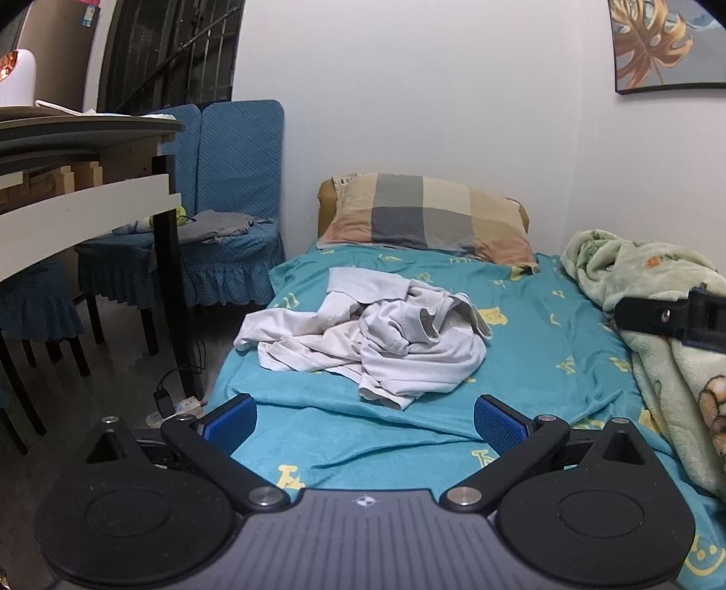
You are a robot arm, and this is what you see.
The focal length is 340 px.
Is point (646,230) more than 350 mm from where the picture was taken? Yes.
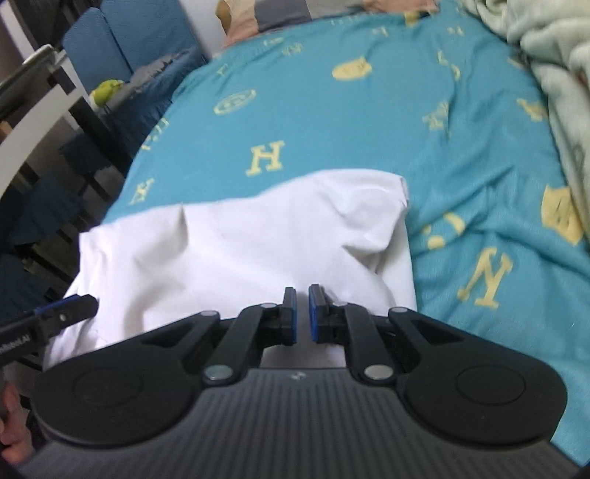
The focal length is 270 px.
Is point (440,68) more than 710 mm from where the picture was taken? No.
